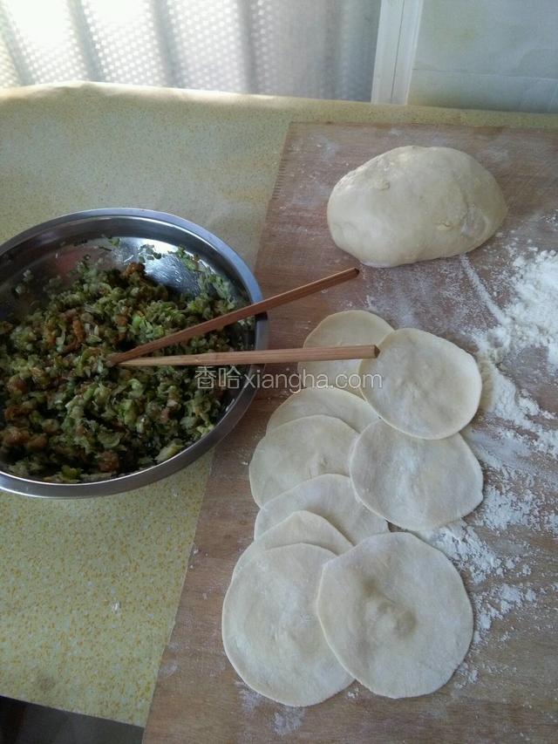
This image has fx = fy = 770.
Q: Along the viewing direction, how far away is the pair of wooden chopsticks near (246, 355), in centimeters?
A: about 50.9 centimeters
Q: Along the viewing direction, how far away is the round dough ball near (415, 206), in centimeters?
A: about 60.2 centimeters
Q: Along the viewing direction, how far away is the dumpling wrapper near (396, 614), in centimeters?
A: about 47.3 centimeters
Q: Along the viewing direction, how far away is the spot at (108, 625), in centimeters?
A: about 49.6 centimeters
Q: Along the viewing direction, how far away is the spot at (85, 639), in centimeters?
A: about 49.2 centimeters
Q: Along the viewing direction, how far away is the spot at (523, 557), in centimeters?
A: about 49.8 centimeters
